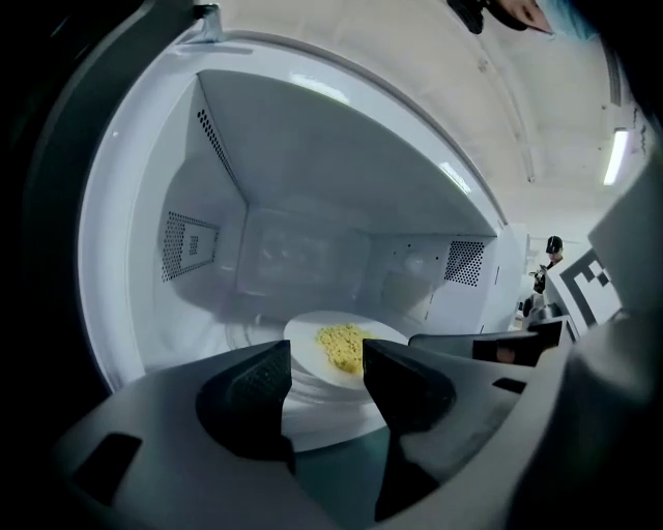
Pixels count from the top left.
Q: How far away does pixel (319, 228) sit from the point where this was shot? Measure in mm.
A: 328 mm
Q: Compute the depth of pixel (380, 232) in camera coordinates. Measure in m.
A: 0.316 m
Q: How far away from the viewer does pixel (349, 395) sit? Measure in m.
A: 0.105 m
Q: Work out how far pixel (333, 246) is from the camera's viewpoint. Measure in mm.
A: 348 mm
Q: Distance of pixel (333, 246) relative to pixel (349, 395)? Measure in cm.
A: 28.4 cm
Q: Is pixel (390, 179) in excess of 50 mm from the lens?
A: yes
